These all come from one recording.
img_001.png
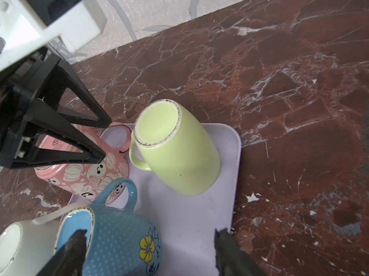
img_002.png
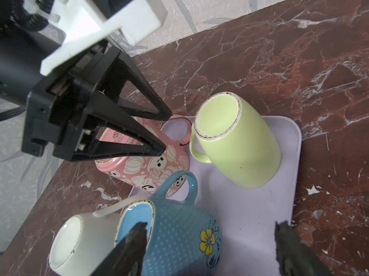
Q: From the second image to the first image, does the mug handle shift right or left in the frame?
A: left
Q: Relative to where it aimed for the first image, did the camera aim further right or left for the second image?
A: left
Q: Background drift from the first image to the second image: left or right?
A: right
